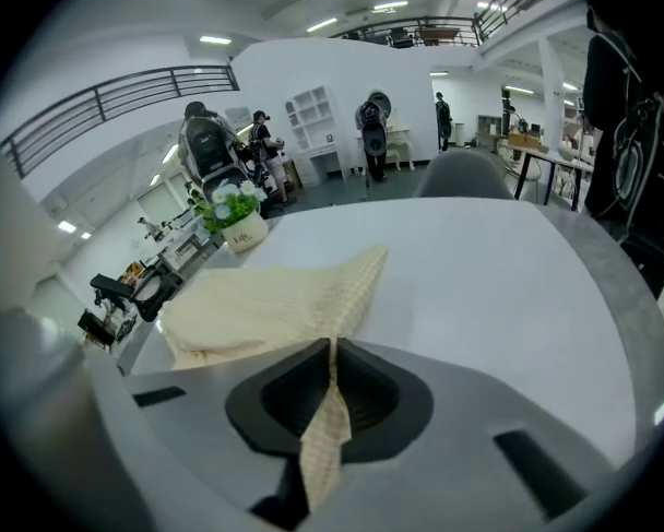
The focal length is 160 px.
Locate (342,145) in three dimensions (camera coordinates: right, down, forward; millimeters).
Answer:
(210, -2410, 2831)

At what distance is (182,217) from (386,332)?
6.108 feet

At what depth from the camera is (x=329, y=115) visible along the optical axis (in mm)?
2484

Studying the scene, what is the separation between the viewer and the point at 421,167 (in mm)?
2616

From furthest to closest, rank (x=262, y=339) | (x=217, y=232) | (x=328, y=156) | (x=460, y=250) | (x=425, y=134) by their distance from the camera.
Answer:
(x=328, y=156), (x=425, y=134), (x=217, y=232), (x=460, y=250), (x=262, y=339)

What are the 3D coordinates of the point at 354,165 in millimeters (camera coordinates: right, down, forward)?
(471, -2100, 3078)

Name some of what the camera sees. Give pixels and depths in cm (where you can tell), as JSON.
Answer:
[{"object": "cream cloth", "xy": [324, 444]}, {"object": "pants", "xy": [267, 302], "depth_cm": 21.8}]

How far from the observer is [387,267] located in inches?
10.00

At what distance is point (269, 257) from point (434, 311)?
0.342 m

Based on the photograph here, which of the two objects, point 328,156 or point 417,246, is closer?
point 417,246

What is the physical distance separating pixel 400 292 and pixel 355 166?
358.7cm

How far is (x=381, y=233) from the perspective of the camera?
31.9cm

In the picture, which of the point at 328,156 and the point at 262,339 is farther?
the point at 328,156

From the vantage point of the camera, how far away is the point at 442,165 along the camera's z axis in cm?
47.2

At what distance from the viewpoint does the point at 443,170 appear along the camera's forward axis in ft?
1.555

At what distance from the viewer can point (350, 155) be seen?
2.968m

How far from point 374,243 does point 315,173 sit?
11.312 feet

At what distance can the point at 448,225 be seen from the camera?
279 mm
